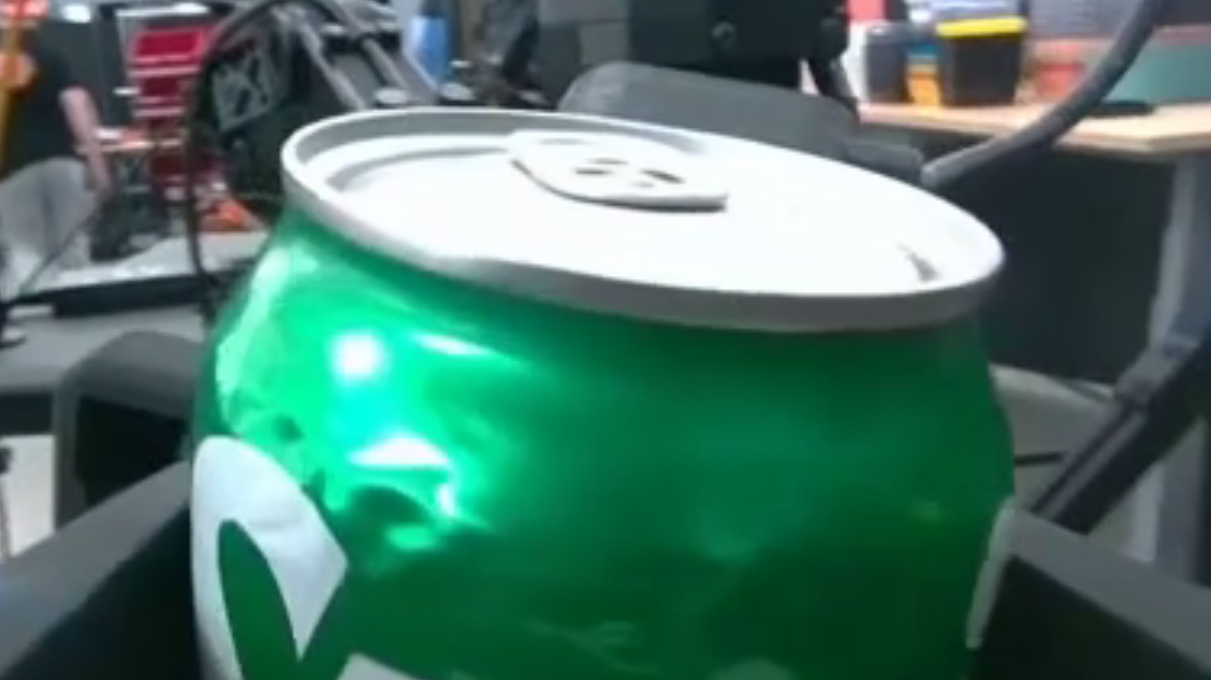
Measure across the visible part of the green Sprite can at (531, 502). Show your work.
Real size ≈ 5.8 cm
Edges: (194, 502), (1006, 502)
Apparent size = 1006 - 194 = 812 px
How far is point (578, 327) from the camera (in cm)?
6.5
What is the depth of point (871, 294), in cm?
6.5
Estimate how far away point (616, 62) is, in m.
0.211
